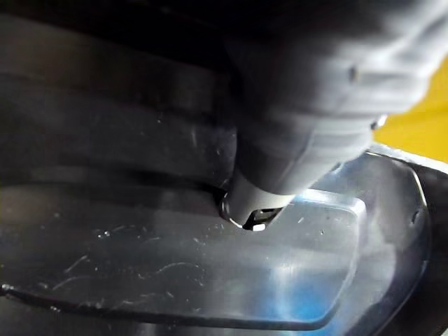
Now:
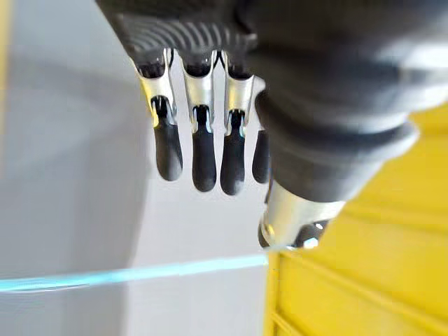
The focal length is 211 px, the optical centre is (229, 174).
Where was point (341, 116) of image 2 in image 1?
moved
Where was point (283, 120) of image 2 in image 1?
on the gripper
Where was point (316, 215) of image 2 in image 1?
on the gripper
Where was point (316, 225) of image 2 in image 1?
on the gripper
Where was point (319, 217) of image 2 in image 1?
on the gripper
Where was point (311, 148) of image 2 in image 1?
on the gripper
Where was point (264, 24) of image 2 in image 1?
on the gripper
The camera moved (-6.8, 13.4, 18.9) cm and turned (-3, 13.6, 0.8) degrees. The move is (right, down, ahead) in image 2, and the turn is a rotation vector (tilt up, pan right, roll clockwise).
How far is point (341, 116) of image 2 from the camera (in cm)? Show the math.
In image 1: it moved, so can't triangulate
Depth by eye ≈ 4.8 cm
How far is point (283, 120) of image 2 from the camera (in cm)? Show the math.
In image 1: it moves with the camera, so can't triangulate
Depth by eye ≈ 5.5 cm
